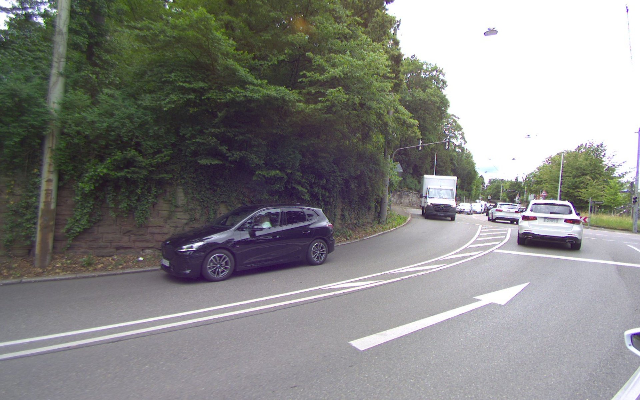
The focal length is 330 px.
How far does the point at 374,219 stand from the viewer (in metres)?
15.7

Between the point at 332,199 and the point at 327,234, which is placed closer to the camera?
the point at 327,234

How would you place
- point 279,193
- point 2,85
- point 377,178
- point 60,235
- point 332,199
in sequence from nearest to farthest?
point 2,85, point 60,235, point 279,193, point 332,199, point 377,178

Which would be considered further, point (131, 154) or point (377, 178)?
point (377, 178)

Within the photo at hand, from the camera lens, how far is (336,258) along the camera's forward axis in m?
8.87

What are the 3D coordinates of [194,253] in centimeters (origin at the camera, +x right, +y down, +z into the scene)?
(-276, 106, 710)

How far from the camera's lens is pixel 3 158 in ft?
24.2

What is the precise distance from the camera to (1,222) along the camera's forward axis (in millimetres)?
7346

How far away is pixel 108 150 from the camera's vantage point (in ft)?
26.1

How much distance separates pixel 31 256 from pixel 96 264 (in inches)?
54.8

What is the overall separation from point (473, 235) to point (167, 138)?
39.2 ft

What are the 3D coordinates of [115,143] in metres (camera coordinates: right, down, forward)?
(-5.13, -1.39, 8.13)

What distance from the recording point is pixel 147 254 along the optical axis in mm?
8585

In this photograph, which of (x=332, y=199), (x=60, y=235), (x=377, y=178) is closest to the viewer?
(x=60, y=235)

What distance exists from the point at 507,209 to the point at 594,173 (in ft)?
108

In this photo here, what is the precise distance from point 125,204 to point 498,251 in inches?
418

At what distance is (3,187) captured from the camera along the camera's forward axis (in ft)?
24.2

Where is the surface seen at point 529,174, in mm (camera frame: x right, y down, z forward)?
(47927, -6138, 75892)

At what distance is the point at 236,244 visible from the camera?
280 inches

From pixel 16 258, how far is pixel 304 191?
803 cm

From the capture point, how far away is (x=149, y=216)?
882cm

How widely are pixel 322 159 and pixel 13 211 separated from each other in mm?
8762

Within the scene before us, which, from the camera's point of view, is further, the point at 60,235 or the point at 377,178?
the point at 377,178
